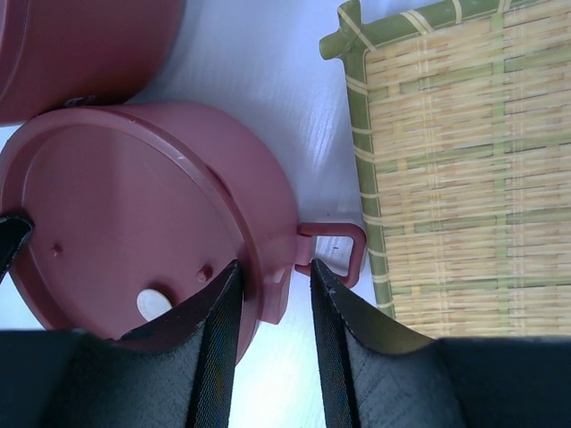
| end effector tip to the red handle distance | 4.9 cm |
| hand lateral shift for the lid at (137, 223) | 6.6 cm to the left |
